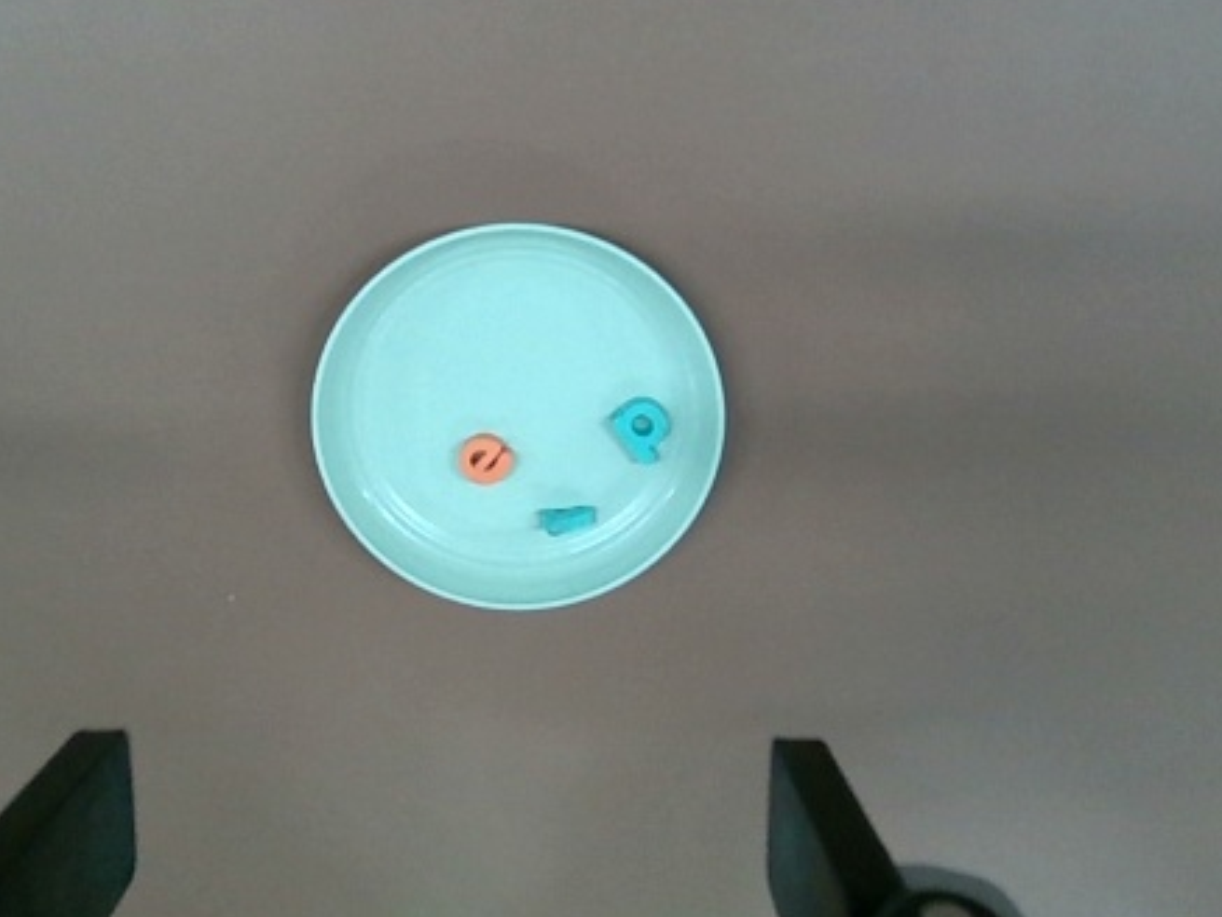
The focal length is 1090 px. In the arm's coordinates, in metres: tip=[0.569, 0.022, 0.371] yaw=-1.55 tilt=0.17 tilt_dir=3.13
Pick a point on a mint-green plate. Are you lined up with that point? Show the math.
Mint-green plate: at (515, 334)
Spot straight below the gripper: (504, 274)
Error right in the image ≈ 0.004 m
Error up in the image ≈ -0.030 m
Image right, in the arm's axes = (cos(yaw), sin(yaw)) = (cos(-1.55), sin(-1.55)) = (0.021, -1.000)
Image up, in the arm's axes = (-sin(yaw), cos(yaw)) = (1.000, 0.021)
Move = error right × image right + error up × image up = 0.004 × (0.021, -1.000) + (-0.030) × (1.000, 0.021) = (-0.030, -0.005) m
Goal = tip + move = (0.569, 0.022) + (-0.030, -0.005) = (0.539, 0.017) m
Length of the move = √((-0.030)² + (-0.005)²) = 0.030 m
Lined up (within 0.02 m)? 0.030 ≥ 0.02, so no
